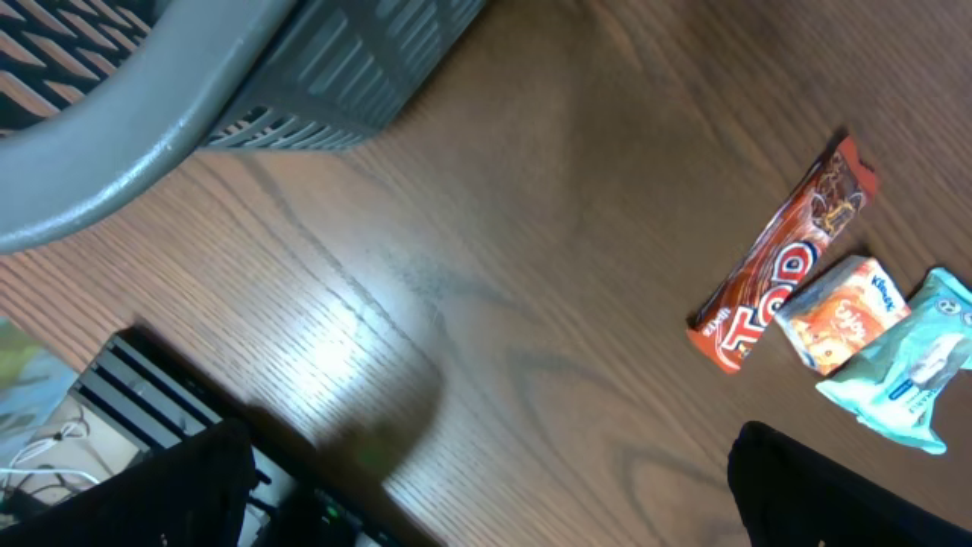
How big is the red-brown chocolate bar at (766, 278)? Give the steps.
True size ≈ 17.1 cm
Edge pixels: (707, 355), (858, 161)
Size in pixels = sqrt((858 - 707)^2 + (355 - 161)^2) = 246 px
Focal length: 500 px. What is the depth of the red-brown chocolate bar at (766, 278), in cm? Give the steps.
Depth = focal length * true size / size in pixels = 500 * 17.1 / 246 = 34.8 cm
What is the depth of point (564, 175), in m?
0.36
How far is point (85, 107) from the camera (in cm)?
11.4
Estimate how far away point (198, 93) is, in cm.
11.2
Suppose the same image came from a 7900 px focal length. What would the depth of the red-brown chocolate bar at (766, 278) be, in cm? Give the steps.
Depth = focal length * true size / size in pixels = 7900 * 17.1 / 246 = 549.1 cm
